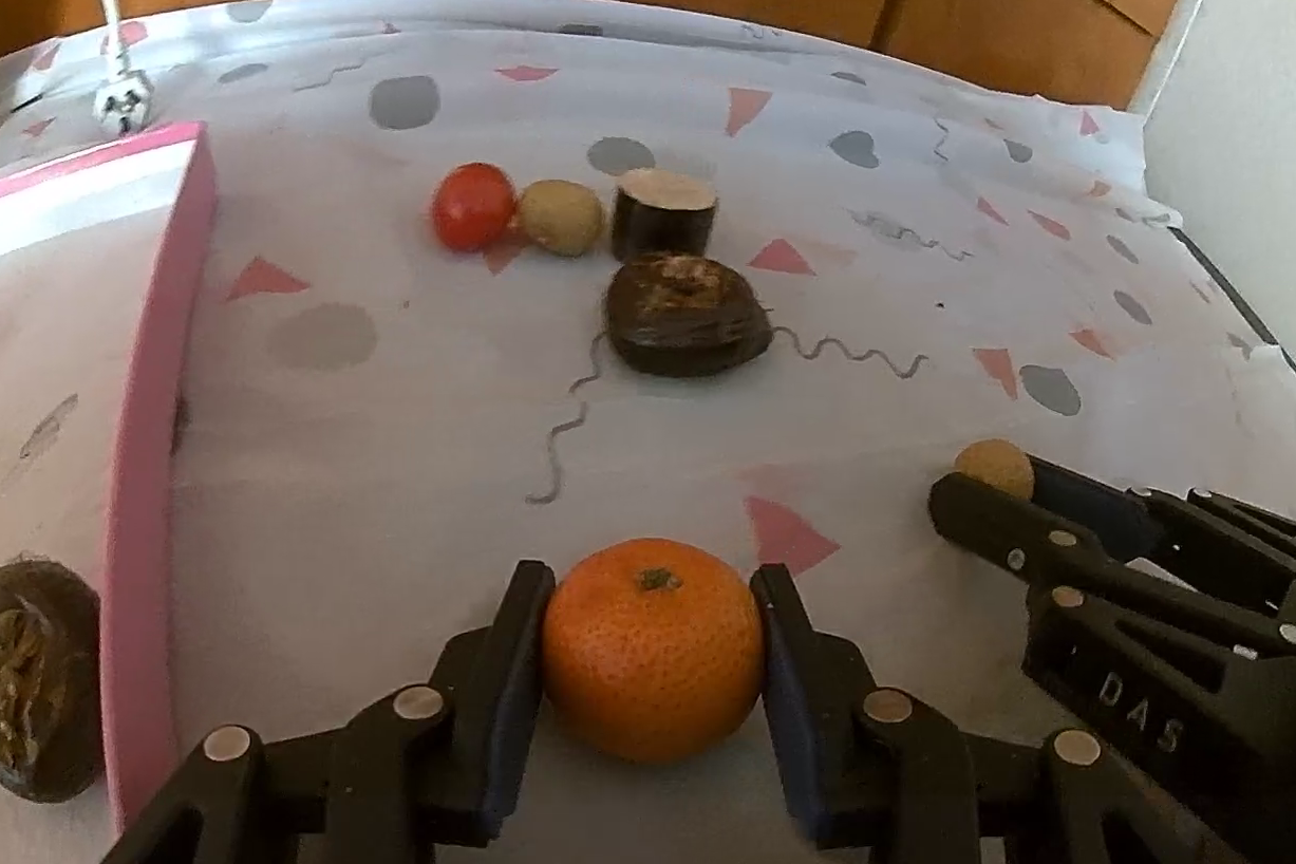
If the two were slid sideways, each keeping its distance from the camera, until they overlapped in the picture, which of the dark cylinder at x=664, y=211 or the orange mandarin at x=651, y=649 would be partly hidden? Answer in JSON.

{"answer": "the dark cylinder"}

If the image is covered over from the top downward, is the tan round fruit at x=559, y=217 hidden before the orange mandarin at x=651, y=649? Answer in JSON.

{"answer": "yes"}

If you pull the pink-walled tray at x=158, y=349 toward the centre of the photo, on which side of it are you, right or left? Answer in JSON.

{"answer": "right"}

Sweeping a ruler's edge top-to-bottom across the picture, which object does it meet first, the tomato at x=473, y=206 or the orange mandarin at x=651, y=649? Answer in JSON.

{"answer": "the tomato"}

